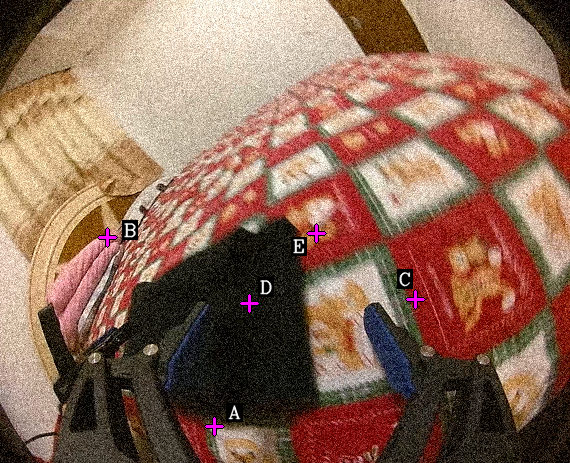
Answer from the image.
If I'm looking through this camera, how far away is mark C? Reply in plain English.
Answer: Along the camera's viewing axis, mark C is 11cm out.
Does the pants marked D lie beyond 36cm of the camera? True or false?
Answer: false
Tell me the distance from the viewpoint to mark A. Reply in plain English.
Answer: The camera is separated from mark A by 13cm.
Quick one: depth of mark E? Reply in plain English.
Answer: Seen from the camera, mark E lies at a depth of 18cm.
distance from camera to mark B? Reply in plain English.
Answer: Mark B has a depth from the camera of 83cm.
